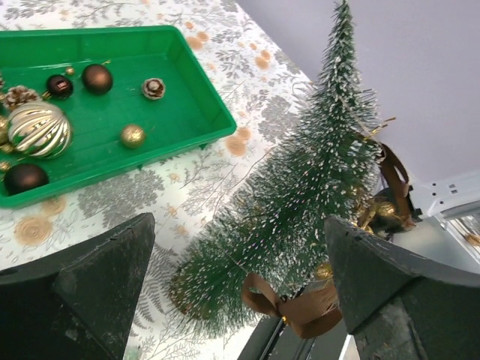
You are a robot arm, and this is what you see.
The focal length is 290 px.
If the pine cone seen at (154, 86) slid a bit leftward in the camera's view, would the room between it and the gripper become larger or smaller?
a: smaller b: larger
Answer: b
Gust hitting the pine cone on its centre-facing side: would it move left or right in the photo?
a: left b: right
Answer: a
